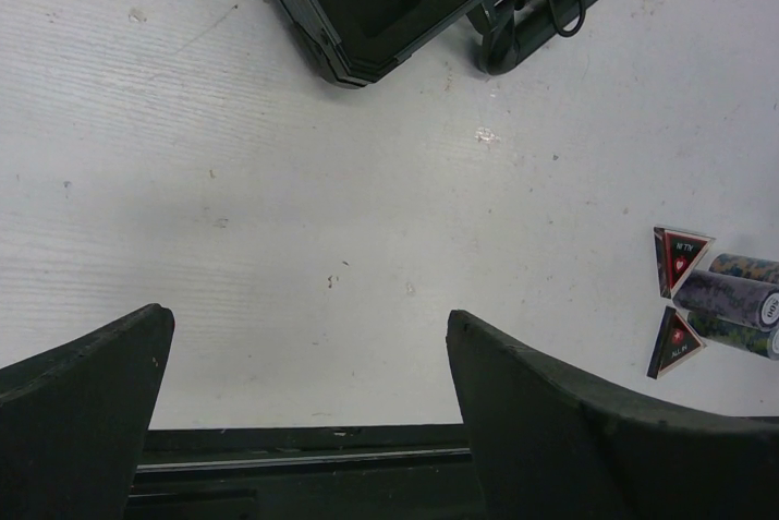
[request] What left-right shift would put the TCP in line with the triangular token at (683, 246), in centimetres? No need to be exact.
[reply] 33 cm to the right, more or less.
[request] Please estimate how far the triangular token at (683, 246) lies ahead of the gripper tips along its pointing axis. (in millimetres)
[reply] Still 201 mm.
